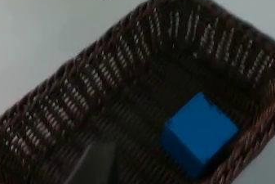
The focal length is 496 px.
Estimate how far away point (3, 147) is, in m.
0.461
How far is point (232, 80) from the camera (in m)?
0.546
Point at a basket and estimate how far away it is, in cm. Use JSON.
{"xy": [41, 109], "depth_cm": 48.0}
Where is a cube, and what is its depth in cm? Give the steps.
Location: (201, 131)
Edge pixels: (174, 157), (218, 108)
Apparent size = sqrt((218 - 174)^2 + (157 - 108)^2) = 66 px
True size: about 6.3 cm
Depth = focal length * true size / apparent size = 496 * 6.3 / 66 = 47.3 cm
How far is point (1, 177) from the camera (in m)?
0.436
